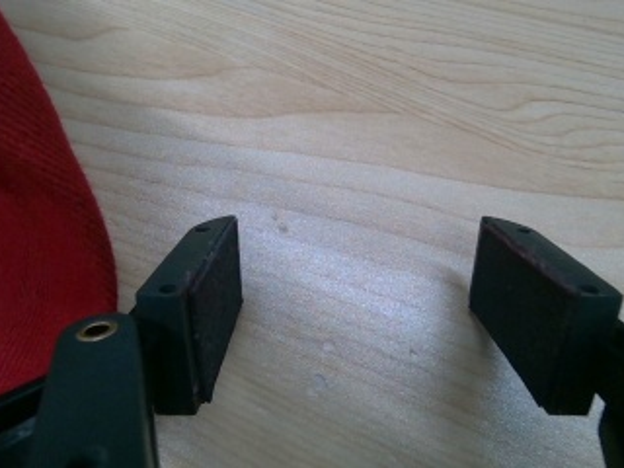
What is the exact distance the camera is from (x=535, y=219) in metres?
0.122

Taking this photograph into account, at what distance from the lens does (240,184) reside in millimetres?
128

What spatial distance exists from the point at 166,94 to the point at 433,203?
9.7 centimetres

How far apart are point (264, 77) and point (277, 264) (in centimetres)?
7.3

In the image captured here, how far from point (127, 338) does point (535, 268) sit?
0.219ft

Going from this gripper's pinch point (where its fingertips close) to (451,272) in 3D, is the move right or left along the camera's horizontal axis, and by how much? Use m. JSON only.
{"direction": "right", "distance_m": 0.026}

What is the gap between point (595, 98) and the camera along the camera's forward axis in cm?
14.4

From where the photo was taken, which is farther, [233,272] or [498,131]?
[498,131]

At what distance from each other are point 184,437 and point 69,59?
138 millimetres

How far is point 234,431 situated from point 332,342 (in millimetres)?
30

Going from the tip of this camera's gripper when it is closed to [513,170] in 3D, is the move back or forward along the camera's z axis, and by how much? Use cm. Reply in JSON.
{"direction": "forward", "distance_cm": 1.8}

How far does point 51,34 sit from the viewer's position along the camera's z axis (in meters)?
0.162

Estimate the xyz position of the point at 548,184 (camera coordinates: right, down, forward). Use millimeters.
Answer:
(73, -15, 128)

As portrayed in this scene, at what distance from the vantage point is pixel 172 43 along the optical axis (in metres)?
0.159

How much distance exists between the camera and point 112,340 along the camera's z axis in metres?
0.061

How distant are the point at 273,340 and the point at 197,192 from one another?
0.166 ft

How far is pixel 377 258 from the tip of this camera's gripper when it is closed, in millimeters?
8

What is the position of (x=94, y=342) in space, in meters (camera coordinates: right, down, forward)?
(-0.031, 0.016, 0.061)

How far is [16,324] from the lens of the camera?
96mm

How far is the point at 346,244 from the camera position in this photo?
0.118 metres

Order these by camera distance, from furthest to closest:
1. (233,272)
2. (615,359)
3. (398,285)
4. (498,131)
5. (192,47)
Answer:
(192,47) > (498,131) > (398,285) > (233,272) > (615,359)

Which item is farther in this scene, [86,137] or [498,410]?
[86,137]

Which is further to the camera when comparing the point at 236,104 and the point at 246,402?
the point at 236,104

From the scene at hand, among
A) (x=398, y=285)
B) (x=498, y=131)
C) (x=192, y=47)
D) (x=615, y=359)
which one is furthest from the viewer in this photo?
(x=192, y=47)

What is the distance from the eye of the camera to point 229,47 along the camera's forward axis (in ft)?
0.517

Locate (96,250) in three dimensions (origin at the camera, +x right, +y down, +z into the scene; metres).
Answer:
(-0.058, 0.005, 0.116)

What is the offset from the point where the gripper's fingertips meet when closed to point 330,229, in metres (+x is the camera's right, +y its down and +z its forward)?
(-0.006, -0.008, 0.008)
